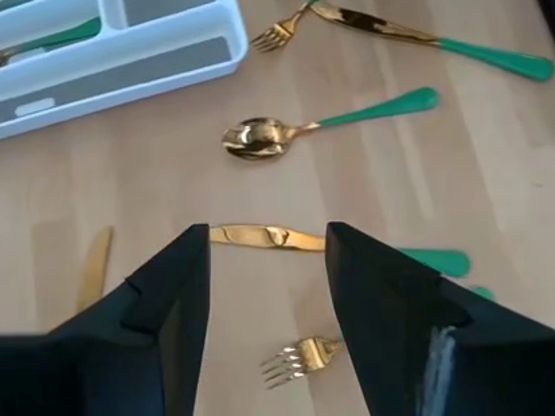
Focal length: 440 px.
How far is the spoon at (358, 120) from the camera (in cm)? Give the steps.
Real size ≈ 19.6 cm
Edges: (223, 145), (434, 107)
Size in the image = √((434 − 223)² + (145 − 107)²) = 214 px
Distance from the camera = focal length × real size / size in the image = 440 × 19.6 / 214 = 40.3 cm
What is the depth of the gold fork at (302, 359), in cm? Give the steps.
Real size ≈ 2.6 cm
Edges: (295, 342), (308, 372)
Size in the image = √((308 − 295)² + (372 − 342)²) = 33 px
Distance from the camera = focal length × real size / size in the image = 440 × 2.6 / 33 = 34.7 cm
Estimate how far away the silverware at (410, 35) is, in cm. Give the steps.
Real size ≈ 22.2 cm
Edges: (316, 12), (554, 72)
Size in the image = √((554 − 316)² + (72 − 12)²) = 245 px
Distance from the camera = focal length × real size / size in the image = 440 × 22.2 / 245 = 39.9 cm
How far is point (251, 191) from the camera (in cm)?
40.6
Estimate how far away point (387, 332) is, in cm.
7.4
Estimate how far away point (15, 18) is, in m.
0.438
